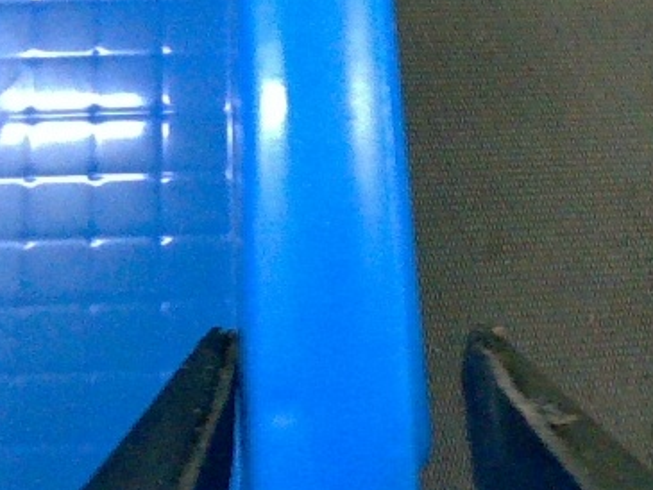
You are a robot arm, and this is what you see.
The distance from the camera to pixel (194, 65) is 233 mm.
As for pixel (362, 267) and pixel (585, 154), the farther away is pixel (585, 154).
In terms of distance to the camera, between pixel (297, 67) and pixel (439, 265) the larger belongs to pixel (439, 265).
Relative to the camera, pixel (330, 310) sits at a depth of 75 mm.
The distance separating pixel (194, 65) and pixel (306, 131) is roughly 170 mm.
